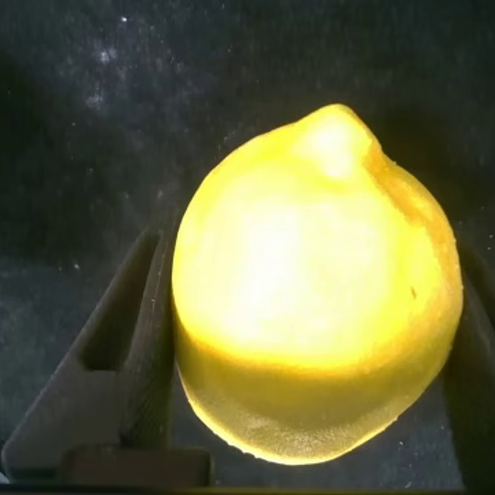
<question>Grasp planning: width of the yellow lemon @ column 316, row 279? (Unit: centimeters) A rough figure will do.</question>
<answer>The yellow lemon @ column 316, row 279: about 7 cm.</answer>
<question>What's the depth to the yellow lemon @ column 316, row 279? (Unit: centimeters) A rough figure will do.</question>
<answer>Looks like 8 cm.</answer>
